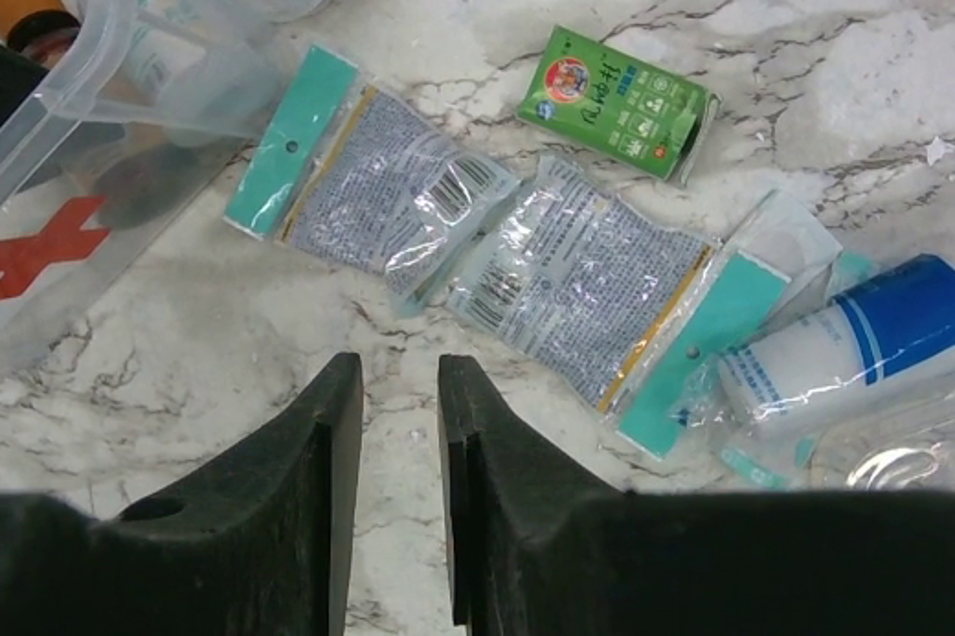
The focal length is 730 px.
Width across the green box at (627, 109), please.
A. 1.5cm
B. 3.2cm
B
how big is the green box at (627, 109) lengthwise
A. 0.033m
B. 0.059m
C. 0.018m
B
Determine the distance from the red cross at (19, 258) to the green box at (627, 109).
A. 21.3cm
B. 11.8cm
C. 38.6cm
A
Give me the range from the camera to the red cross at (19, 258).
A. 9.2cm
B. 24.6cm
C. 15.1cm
B
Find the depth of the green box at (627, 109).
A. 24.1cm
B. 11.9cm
A
